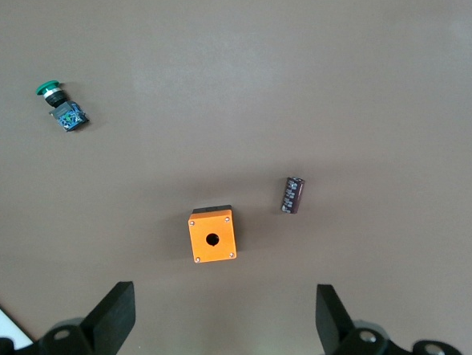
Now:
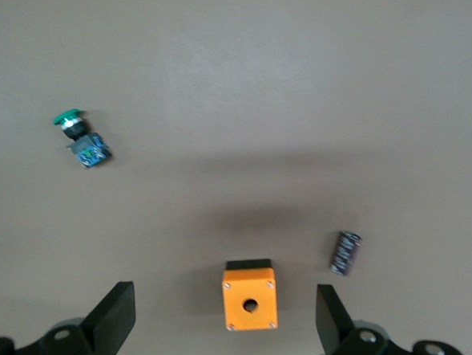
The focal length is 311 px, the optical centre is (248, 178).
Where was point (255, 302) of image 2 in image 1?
[216, 236]
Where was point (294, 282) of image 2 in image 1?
[252, 224]
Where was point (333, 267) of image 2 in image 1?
[283, 207]
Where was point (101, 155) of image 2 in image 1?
[79, 119]
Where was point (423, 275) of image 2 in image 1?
[360, 212]
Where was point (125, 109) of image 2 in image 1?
[98, 80]
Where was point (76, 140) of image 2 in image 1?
[57, 107]
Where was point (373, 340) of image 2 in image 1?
on the gripper
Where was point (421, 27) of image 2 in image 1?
[338, 3]
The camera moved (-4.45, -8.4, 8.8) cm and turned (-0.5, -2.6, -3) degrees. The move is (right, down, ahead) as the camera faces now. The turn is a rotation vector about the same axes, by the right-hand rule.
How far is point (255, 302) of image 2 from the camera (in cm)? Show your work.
In image 1: (216, 236)
Lens distortion: small
Corrected for the turn = (216, 236) rotated by (0.5, 2.6, 3) degrees = (227, 232)
Shift in y = 232 − 302 = -70 px
Pixels from centre = 232 − 178 = 54 px
Depth = (focal length × move down − pixels from centre × move ahead) / shift = (311 × (-8.4) − 54 × 8.8) / (-70) = (-2612.4 − 475.2) / (-70) = -3087.6 / (-70) = 44.1 cm
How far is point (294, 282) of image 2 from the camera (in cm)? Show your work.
In image 1: (252, 224)
Lens distortion: small
Corrected for the turn = (252, 224) rotated by (0.5, 2.6, 3) degrees = (264, 222)
Shift in y = 222 − 282 = -60 px
Pixels from centre = 222 − 178 = 44 px
Depth = (focal length × move down − pixels from centre × move ahead) / shift = (311 × (-8.4) − 44 × 8.8) / (-60) = (-2612.4 − 387.2) / (-60) = -2999.6 / (-60) = 50.0 cm
